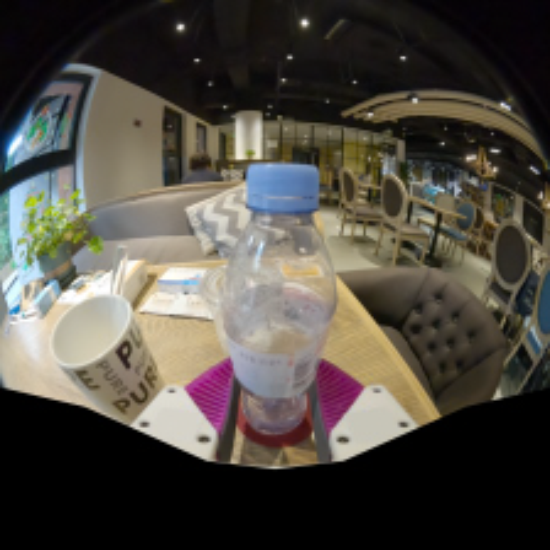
In this image, the depth of the wooden table at (369,332) is roughly twelve inches.
The picture puts point (232,214) at a depth of forty-three inches.
From where the picture was taken, point (288,263) is about three inches away.
From the viewpoint of this photo, point (185,219) is fifty-one inches away.
Point (271,408) is at a depth of five inches.
Point (347,165) appears at a camera distance of two hundred twenty-six inches.
